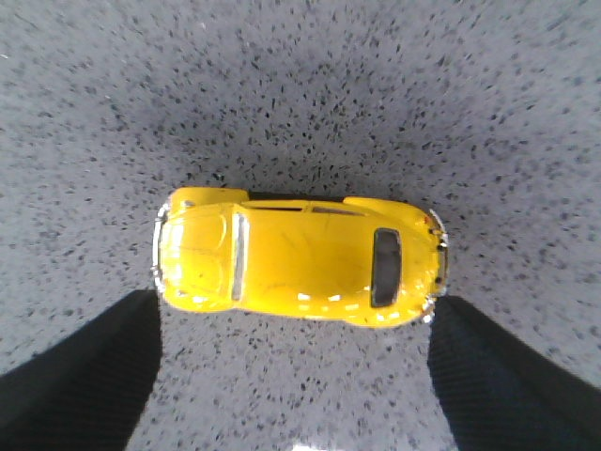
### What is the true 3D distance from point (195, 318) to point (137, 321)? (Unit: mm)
96

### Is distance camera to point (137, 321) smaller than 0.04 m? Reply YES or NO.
NO

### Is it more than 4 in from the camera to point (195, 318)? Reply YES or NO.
YES

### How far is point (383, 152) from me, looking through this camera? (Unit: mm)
182

